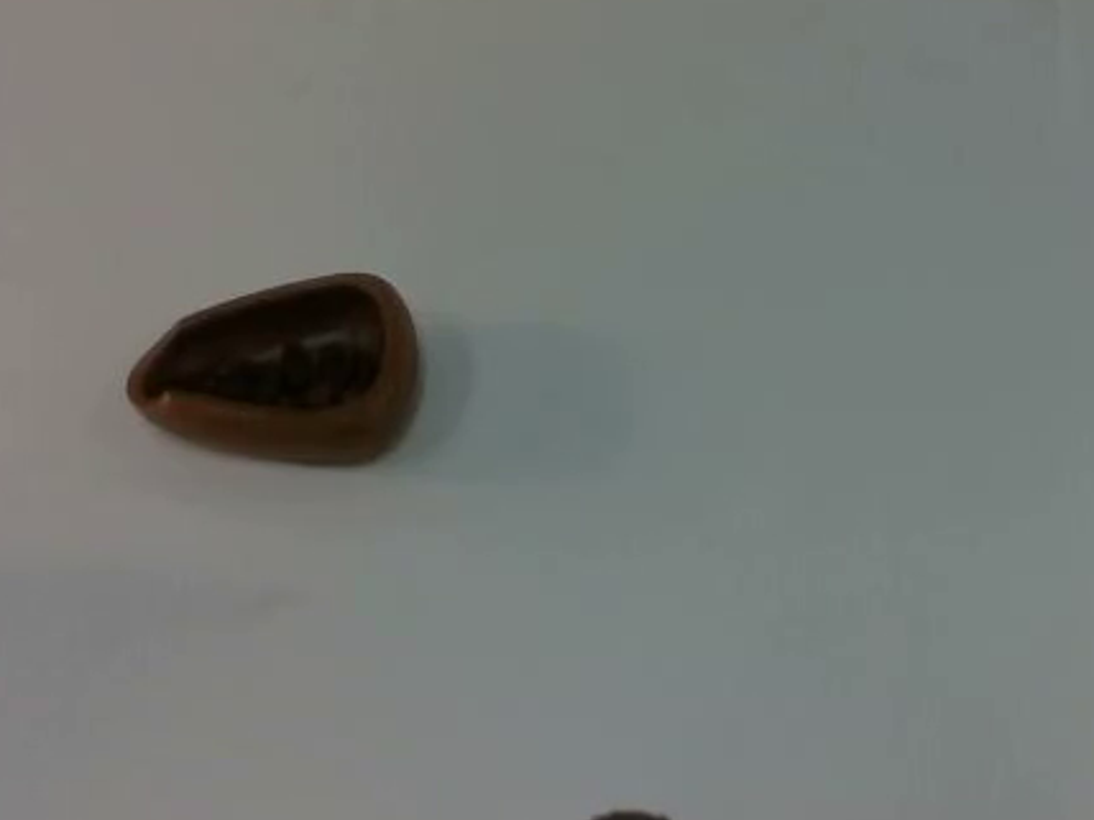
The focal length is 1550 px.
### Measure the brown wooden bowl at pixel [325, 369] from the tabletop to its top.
1.3 inches

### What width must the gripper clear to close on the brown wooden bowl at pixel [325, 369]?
2.4 inches

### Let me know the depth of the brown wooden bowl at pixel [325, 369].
20.3 inches

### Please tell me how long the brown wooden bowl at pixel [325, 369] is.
3.6 inches

